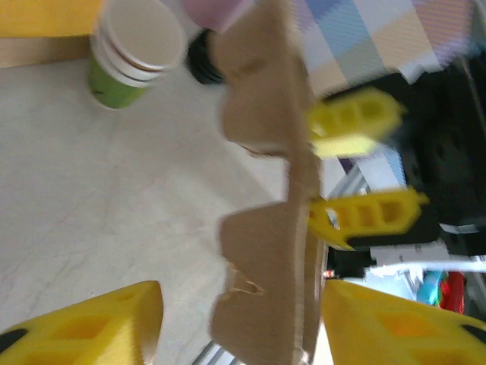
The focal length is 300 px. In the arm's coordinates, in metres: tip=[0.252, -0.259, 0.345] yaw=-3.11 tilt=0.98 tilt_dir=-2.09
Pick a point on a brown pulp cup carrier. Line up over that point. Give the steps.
Brown pulp cup carrier: pixel (279, 308)
Spot straight below the gripper: (65, 289)
Offset right in the image ≈ 0.022 m
Offset up in the image ≈ -0.005 m
Image right, in the arm's axes = (cos(yaw), sin(yaw)) = (cos(-3.11), sin(-3.11)) = (-1.000, -0.032)
Image up, in the arm's axes = (-sin(yaw), cos(yaw)) = (0.032, -1.000)
Move = offset right * image right + offset up * image up = 0.022 * (-1.000, -0.032) + (-0.005) * (0.032, -1.000) = (-0.022, 0.004) m
New position = tip + move = (0.252, -0.259) + (-0.022, 0.004) = (0.230, -0.255) m
Length of the move = sqrt((-0.022)^2 + 0.004^2) = 0.022 m
Lined up to begin with (within 0.02 m)? 0.022 >= 0.02, so no
